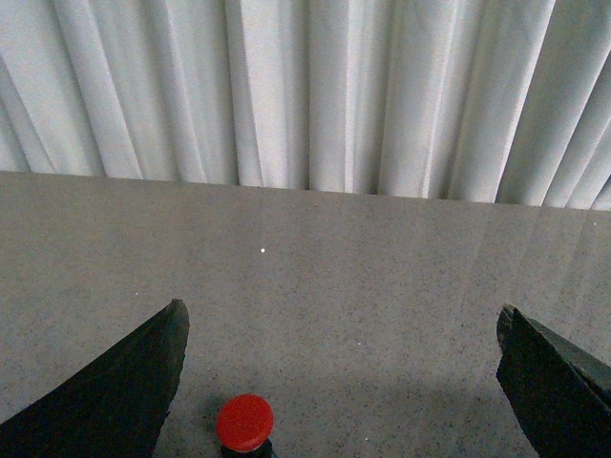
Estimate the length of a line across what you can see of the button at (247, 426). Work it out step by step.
Physical span ≈ 3.7 cm
Endpoints: (216, 426), (273, 426)
Span in pixels = 273 - 216 = 57 px
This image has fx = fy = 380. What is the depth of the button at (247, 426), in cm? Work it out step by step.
Distance = focal length * physical span / span in pixels = 380 * 3.7 / 57 = 24.7 cm
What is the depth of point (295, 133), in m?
0.669
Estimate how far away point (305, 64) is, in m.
0.604
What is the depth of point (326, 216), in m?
0.647
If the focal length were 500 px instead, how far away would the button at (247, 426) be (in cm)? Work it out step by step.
Distance = focal length * physical span / span in pixels = 500 * 3.7 / 57 = 32.5 cm
